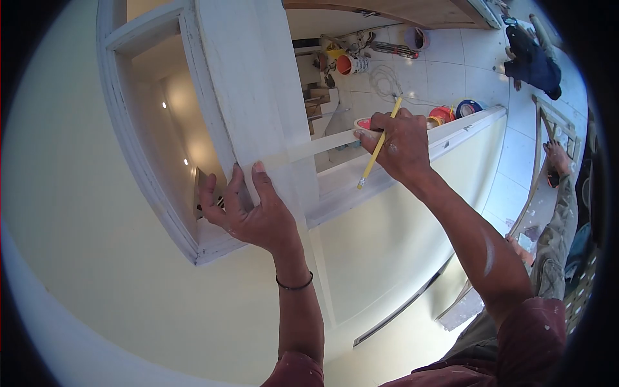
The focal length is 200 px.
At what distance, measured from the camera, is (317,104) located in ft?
10.62

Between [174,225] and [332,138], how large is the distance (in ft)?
0.94

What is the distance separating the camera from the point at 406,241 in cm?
63.7

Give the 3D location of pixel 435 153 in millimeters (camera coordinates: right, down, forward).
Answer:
(415, -142, 508)

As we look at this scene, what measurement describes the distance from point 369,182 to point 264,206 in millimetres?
259

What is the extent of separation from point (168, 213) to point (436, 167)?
26.89 inches

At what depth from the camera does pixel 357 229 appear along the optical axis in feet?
1.49

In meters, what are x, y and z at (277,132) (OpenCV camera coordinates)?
(-0.035, -0.092, 0.264)

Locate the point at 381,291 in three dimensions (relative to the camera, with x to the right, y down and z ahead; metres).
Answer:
(0.362, 0.423, 0.791)

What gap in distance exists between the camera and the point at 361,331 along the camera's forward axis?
122.9 cm

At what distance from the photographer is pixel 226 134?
241 millimetres

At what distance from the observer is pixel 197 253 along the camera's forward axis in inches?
12.11

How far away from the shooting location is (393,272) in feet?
2.40

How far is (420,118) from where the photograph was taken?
27.3cm

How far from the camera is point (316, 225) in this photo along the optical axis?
0.38 metres
